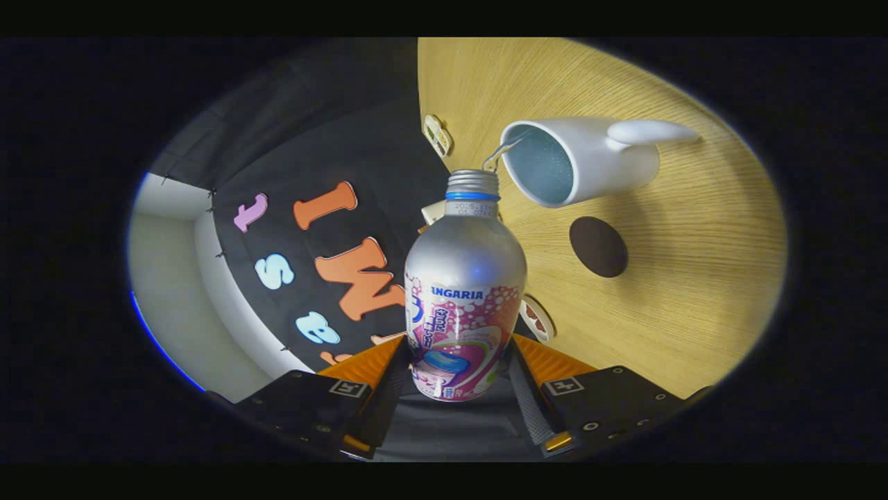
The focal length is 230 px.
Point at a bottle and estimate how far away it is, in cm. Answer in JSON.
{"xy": [467, 262], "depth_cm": 9.4}
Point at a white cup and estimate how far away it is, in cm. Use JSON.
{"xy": [581, 158], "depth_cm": 8.0}
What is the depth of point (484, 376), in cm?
11.8
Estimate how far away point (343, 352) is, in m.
0.883
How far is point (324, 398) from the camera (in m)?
0.060
